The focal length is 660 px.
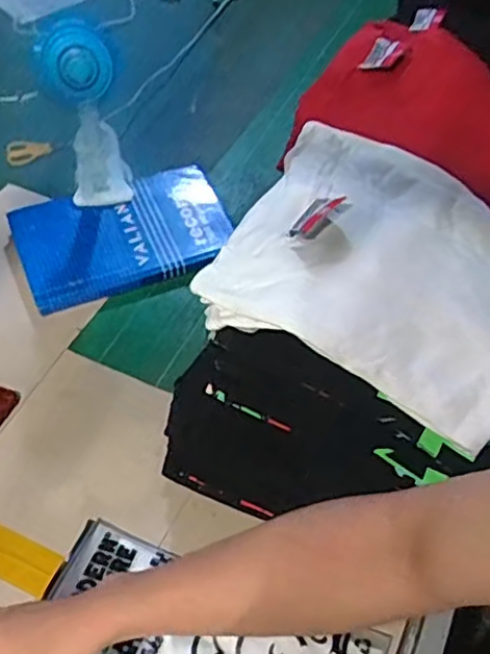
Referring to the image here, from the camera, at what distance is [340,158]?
0.627 m

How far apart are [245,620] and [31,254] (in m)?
0.599

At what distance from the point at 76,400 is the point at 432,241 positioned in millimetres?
419

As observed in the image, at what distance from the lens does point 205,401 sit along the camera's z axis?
1.920 ft

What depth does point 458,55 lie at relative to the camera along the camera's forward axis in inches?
28.07

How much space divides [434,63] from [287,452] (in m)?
0.417

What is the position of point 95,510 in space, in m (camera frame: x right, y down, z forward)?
(-0.159, 0.196, 0.684)

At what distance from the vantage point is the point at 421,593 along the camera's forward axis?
1.339ft

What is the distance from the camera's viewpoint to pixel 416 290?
0.546 metres

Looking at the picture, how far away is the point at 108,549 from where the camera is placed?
25.02 inches

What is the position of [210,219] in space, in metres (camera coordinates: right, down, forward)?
(-0.047, -0.146, 0.936)

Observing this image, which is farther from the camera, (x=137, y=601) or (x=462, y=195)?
(x=462, y=195)

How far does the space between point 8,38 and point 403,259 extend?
110.6 centimetres

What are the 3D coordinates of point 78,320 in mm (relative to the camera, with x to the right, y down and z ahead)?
(-211, -6, 844)

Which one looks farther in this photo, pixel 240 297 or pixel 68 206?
pixel 68 206

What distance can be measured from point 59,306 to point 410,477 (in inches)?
19.81

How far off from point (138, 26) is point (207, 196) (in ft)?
1.897

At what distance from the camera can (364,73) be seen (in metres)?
0.658

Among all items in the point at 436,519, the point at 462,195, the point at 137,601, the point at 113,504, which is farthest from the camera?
the point at 113,504

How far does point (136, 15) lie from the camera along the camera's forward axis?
135.4 cm

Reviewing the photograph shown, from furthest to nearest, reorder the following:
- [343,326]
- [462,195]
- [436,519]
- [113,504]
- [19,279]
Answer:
1. [19,279]
2. [113,504]
3. [462,195]
4. [343,326]
5. [436,519]

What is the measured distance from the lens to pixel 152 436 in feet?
2.383

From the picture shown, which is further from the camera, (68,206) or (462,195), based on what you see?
(68,206)
